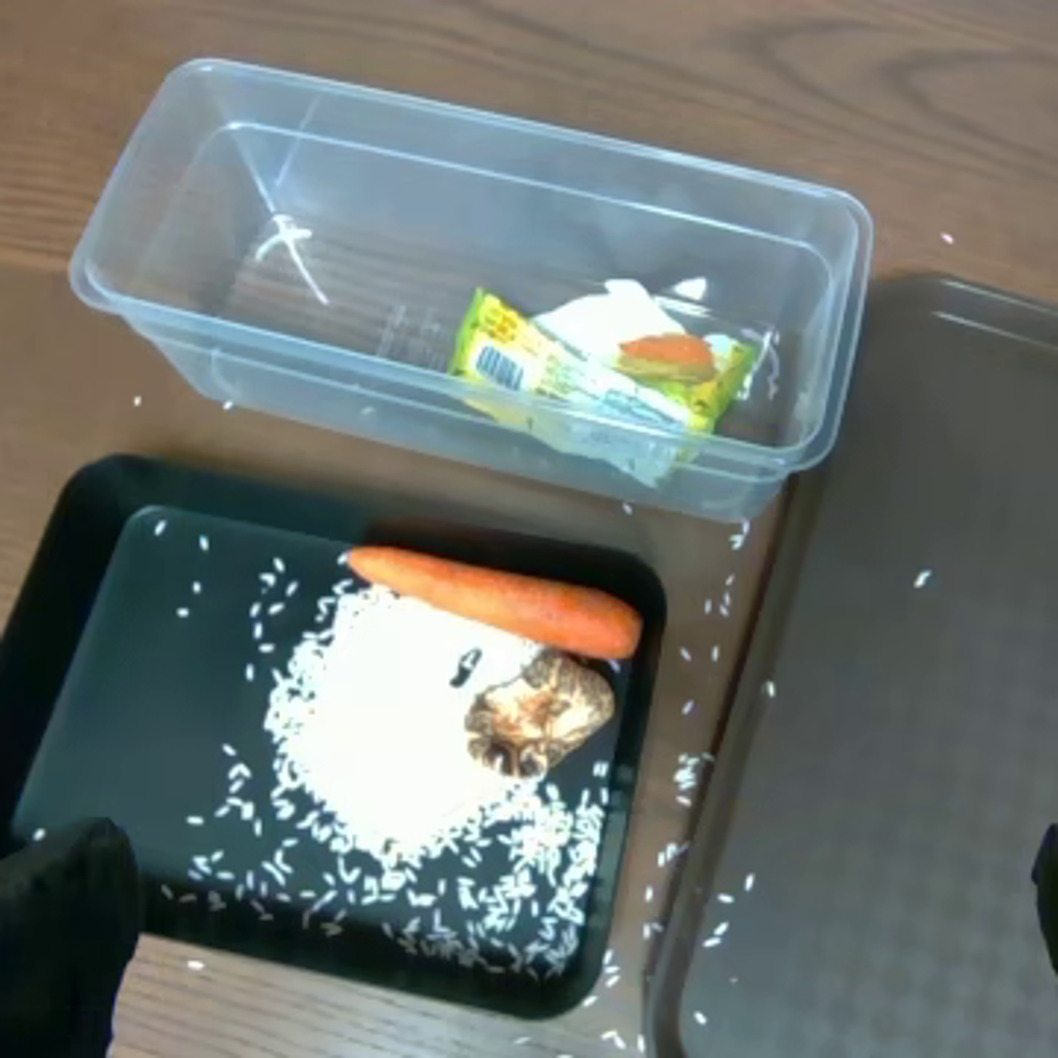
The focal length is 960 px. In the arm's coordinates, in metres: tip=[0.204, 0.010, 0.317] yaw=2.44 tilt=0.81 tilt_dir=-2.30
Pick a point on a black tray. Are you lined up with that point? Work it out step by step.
Black tray: pixel (133, 721)
Spot straight below the gripper: (568, 877)
Gap right in the image ≈ -0.192 m
Gap up in the image ≈ 0.063 m
Image right, in the arm's axes = (cos(yaw), sin(yaw)) = (cos(2.44), sin(2.44)) = (-0.764, 0.645)
Image up, in the arm's axes = (-sin(yaw), cos(yaw)) = (-0.645, -0.764)
Move = gap right · image right + gap up · image up = -0.192 · (-0.764, 0.645) + 0.063 · (-0.645, -0.764) = (0.106, -0.172) m
Goal = tip + move = (0.204, 0.010) + (0.106, -0.172) = (0.310, -0.162) m
Length of the move = √(0.106² + (-0.172)²) = 0.202 m
Lined up (within 0.02 m)? 0.202 ≥ 0.02, so no
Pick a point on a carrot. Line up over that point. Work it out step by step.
Carrot: pixel (551, 612)
Spot straight below the gripper: (568, 877)
Gap right in the image ≈ -0.009 m
Gap up in the image ≈ 0.107 m
Image right, in the arm's axes = (cos(yaw), sin(yaw)) = (cos(2.44), sin(2.44)) = (-0.764, 0.645)
Image up, in the arm's axes = (-sin(yaw), cos(yaw)) = (-0.645, -0.764)
Move = gap right · image right + gap up · image up = -0.009 · (-0.764, 0.645) + 0.107 · (-0.645, -0.764) = (-0.062, -0.088) m
Goal = tip + move = (0.204, 0.010) + (-0.062, -0.088) = (0.142, -0.078) m
Length of the move = √((-0.062)² + (-0.088)²) = 0.108 m
Lined up before the move (within 0.02 m)? 0.108 ≥ 0.02, so no
